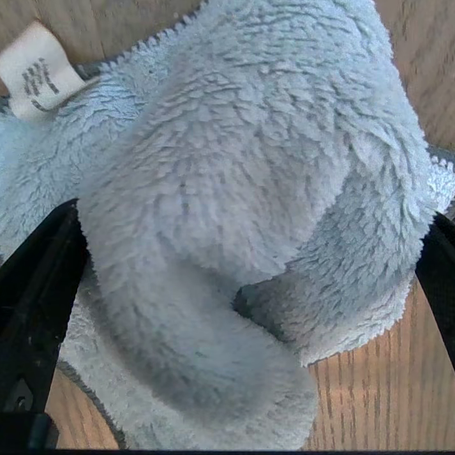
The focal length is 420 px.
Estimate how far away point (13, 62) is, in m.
0.111
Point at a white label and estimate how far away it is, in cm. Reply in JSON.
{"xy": [37, 71], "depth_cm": 11.3}
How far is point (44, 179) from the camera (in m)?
0.121
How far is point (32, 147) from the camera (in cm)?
12.1
